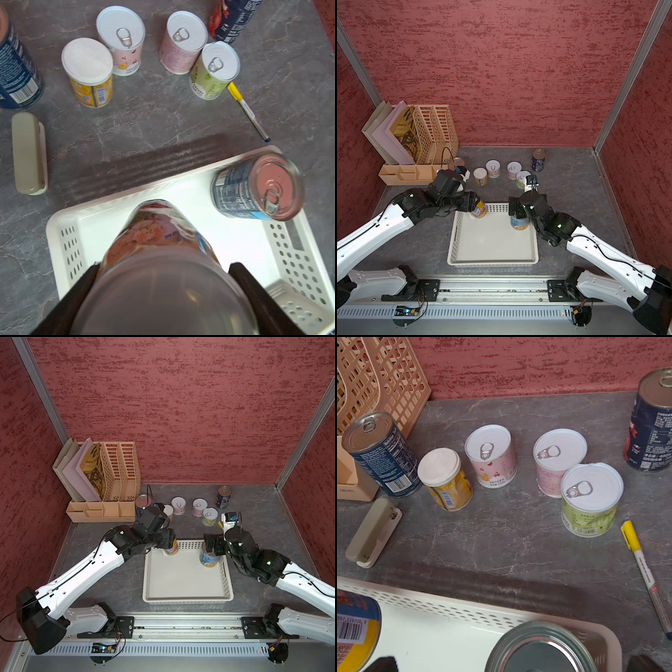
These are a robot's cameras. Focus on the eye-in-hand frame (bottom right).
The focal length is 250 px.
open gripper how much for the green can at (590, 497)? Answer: 6.8 cm
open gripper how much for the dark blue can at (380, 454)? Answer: 7.8 cm
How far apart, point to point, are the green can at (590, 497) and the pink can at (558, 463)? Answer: 7.0 cm
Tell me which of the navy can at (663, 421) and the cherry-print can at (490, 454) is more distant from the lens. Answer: the cherry-print can
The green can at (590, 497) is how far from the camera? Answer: 30.9 cm
